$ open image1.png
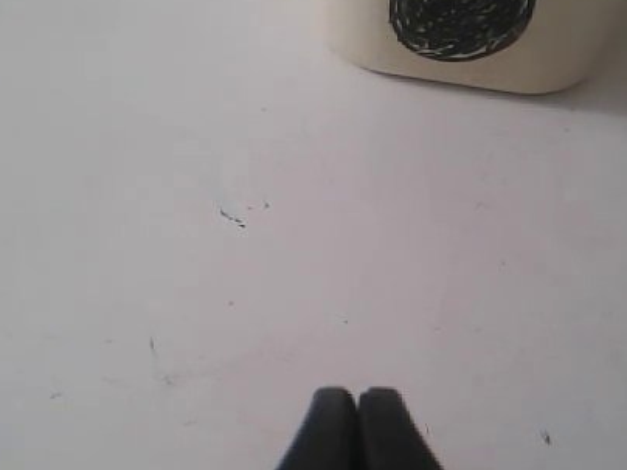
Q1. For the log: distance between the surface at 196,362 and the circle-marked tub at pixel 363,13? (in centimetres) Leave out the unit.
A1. 14.6

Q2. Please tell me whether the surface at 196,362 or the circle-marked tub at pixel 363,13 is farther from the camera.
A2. circle-marked tub at pixel 363,13

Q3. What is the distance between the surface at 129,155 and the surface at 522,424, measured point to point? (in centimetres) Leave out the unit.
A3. 16.8

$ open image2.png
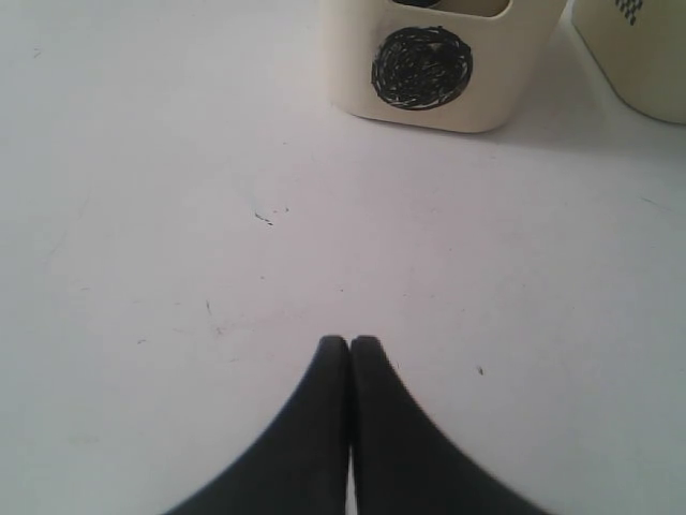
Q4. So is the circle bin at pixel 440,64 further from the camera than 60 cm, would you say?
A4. no

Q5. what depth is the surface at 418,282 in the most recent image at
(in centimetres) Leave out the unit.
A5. 24.6

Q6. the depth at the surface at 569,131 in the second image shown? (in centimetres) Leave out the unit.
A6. 32.7

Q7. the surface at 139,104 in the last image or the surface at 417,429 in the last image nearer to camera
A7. surface at 417,429 in the last image

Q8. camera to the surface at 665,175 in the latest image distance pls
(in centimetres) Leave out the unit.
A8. 30.5

